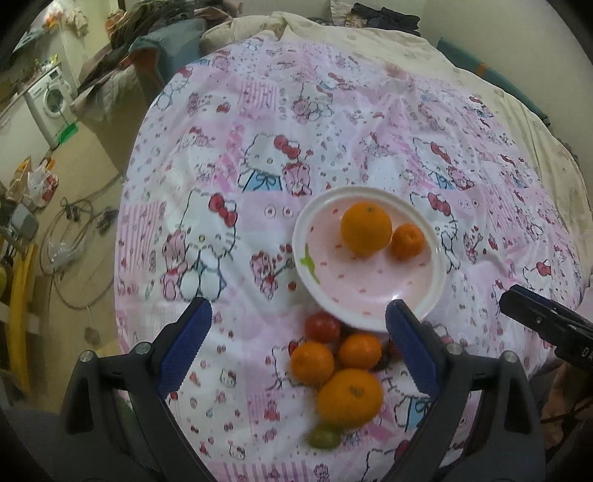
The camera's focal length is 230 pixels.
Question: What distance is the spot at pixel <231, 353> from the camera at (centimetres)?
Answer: Approx. 19.5 cm.

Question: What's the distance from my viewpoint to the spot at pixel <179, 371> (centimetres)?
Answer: Approx. 7.0 cm.

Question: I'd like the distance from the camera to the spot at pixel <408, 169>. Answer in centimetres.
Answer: Approx. 35.1 cm.

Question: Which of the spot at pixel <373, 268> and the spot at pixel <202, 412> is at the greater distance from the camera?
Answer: The spot at pixel <373, 268>.

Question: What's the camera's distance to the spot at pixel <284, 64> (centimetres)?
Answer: Approx. 47.3 cm.

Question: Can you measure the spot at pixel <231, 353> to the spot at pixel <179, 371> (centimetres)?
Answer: Approx. 14.0 cm.

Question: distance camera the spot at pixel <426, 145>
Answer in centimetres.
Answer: Approx. 39.1 cm.

